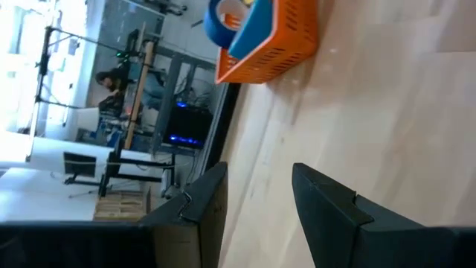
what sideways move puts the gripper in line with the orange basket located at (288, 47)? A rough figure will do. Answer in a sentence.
The arm's lateral step to align the jaws with the orange basket is 3 cm right.

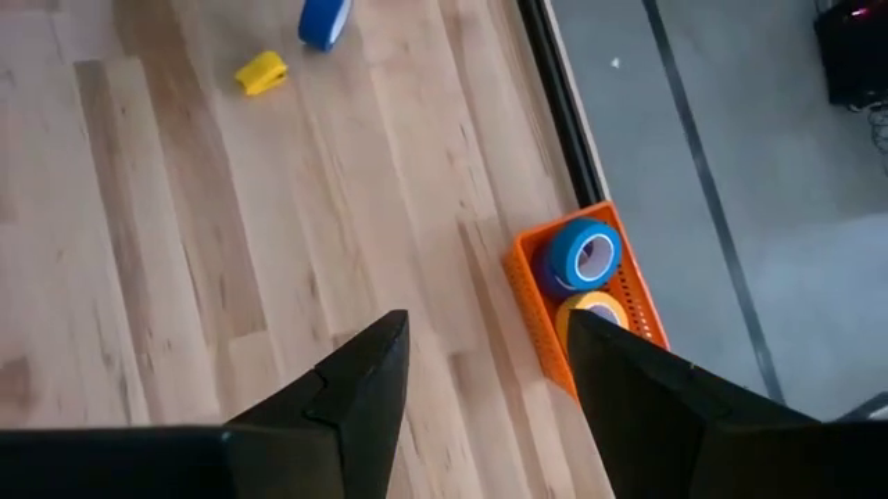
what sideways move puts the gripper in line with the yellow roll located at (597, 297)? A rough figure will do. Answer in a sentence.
The arm's lateral step to align the jaws with the yellow roll located at (597, 297) is 12 cm right.

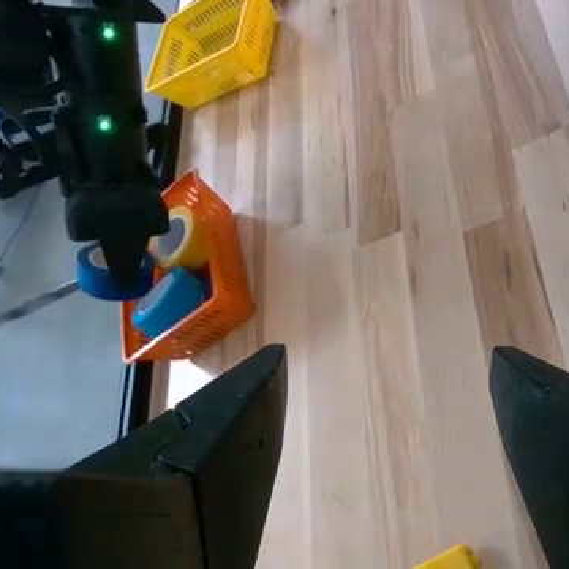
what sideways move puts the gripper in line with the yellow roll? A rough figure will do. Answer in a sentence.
The arm's lateral step to align the jaws with the yellow roll is 16 cm left.

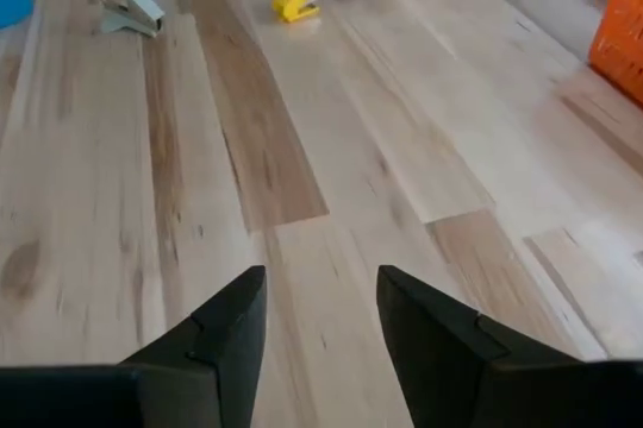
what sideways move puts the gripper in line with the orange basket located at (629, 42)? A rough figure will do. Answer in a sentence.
The arm's lateral step to align the jaws with the orange basket is 21 cm right.

